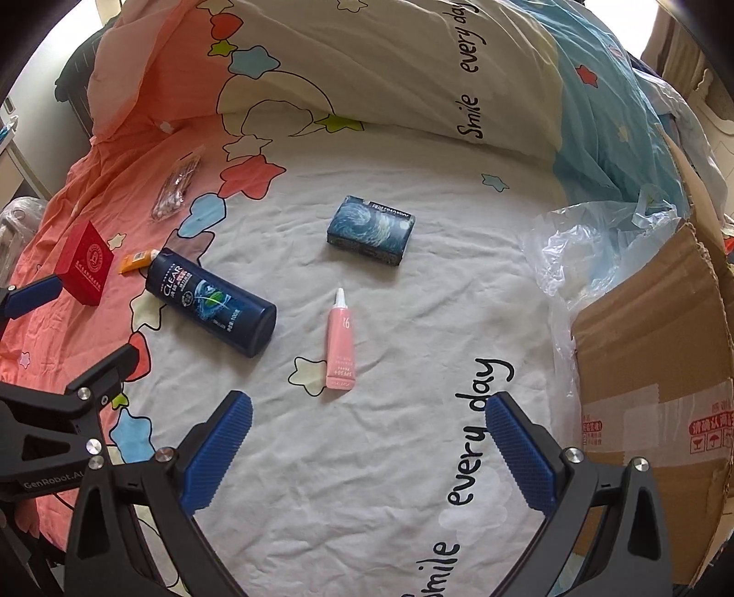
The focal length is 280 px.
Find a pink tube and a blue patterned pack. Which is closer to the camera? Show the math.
Pink tube: at (341, 344), depth ≈ 19.1 cm
Blue patterned pack: at (370, 229), depth ≈ 21.6 cm
Comparison: 19.1 < 21.6
Answer: pink tube
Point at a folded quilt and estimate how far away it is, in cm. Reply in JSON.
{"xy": [389, 74], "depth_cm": 22.9}
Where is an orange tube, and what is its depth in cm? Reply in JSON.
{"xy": [137, 260], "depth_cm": 21.5}
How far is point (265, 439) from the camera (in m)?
0.17
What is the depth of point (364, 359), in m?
0.20
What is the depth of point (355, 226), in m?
0.22
